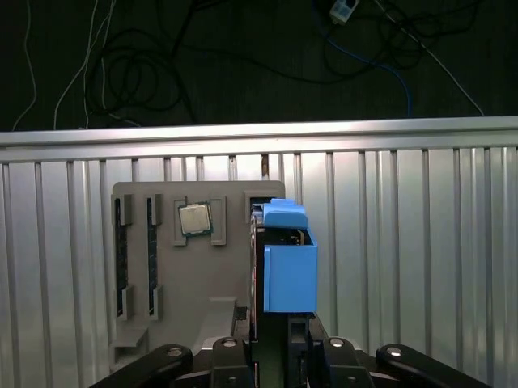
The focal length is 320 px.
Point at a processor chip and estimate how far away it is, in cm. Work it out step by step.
Pixel: (195, 214)
Edges: (193, 204), (197, 234)
Size in pixels = √((197 − 193)² + (234 − 204)²) = 30 px
Real size ≈ 3.6 cm
Distance = focal length × real size / size in pixels = 320 × 3.6 / 30 = 38.4 cm
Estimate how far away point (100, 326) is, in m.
0.396
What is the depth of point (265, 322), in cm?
11.7
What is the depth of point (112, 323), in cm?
39.6
